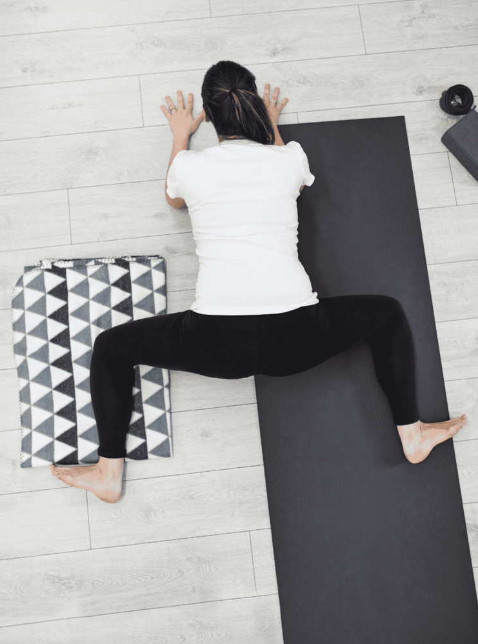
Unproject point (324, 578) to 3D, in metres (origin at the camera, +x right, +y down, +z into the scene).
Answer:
(0.28, 0.85, 1.49)

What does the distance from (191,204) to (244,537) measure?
43.2 inches

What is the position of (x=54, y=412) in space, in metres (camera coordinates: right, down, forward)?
(-0.62, 0.31, 1.53)

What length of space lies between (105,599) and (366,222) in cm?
156

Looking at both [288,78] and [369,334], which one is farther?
[288,78]

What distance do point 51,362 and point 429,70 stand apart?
1.76 meters

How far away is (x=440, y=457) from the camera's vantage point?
5.15ft

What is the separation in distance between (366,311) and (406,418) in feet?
1.39

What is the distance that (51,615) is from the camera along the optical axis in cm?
148

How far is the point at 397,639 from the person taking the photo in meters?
1.48

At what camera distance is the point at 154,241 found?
1.63 metres

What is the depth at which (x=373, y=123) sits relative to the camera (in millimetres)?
1686

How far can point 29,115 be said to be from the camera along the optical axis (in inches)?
65.2

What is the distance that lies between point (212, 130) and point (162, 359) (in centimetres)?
91

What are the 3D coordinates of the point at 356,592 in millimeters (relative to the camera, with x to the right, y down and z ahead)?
(388, 894, 1495)

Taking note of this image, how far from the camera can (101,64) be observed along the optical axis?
1.68m

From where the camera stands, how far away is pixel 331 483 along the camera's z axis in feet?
5.02

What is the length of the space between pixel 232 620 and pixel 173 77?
1.92 meters

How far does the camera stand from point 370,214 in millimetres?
1636
